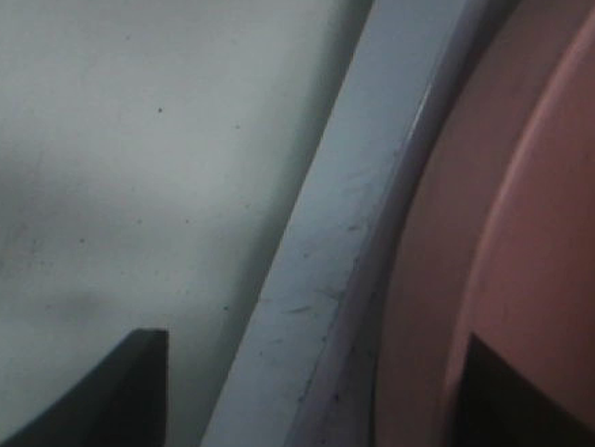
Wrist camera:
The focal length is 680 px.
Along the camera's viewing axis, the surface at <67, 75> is 0.15 meters out.
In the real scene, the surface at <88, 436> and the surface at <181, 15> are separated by 0.10 meters, point to point.
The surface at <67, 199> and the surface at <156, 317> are 0.04 meters apart.
